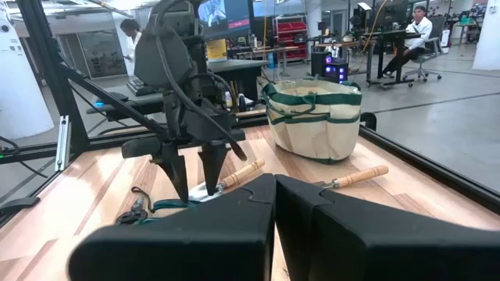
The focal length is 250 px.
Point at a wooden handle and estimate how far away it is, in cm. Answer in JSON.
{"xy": [369, 174], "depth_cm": 43.2}
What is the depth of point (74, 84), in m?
0.672
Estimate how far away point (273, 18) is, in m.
4.485
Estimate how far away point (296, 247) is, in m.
0.077
